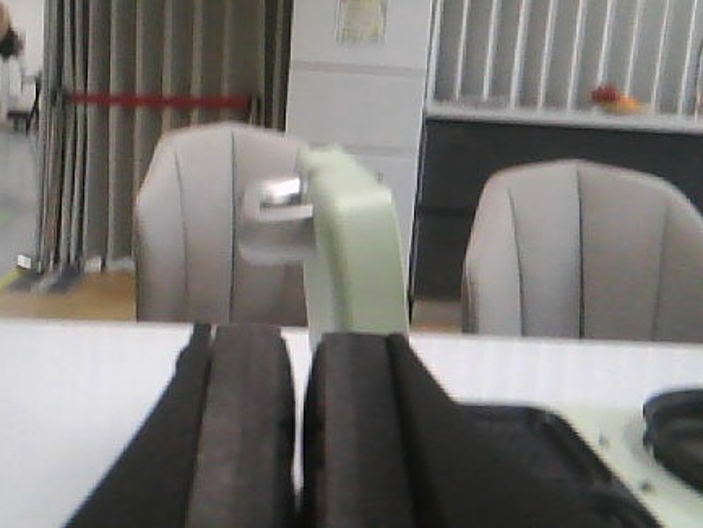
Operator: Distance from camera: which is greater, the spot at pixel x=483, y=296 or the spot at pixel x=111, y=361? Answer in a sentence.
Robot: I think the spot at pixel x=483, y=296.
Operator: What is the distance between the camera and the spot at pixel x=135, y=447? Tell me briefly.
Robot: Roughly 85 millimetres.
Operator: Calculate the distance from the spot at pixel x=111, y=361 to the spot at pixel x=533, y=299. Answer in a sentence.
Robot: They're about 843 millimetres apart.
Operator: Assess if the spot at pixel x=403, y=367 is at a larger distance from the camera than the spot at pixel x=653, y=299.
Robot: No.
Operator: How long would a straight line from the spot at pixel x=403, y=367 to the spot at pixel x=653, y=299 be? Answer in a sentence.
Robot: The distance is about 1409 millimetres.
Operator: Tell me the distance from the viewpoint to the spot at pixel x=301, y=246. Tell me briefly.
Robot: 335 millimetres.
